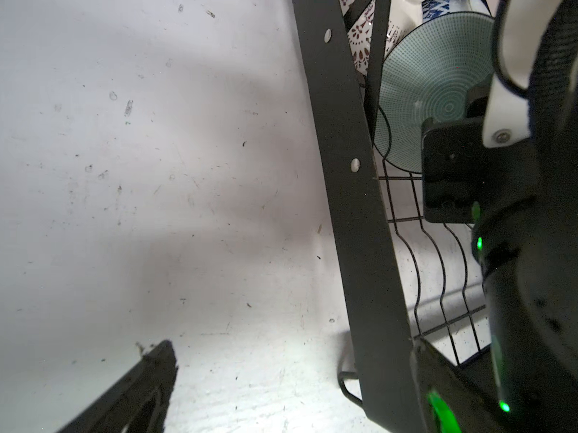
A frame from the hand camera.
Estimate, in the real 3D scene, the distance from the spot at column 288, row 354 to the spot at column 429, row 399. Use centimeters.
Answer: 10.7
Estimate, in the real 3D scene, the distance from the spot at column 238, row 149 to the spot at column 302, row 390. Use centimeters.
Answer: 16.9
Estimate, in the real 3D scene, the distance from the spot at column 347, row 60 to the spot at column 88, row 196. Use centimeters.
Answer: 17.7
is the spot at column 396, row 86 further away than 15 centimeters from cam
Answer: yes
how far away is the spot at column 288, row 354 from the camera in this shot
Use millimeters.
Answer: 172
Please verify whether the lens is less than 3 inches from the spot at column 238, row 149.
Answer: no
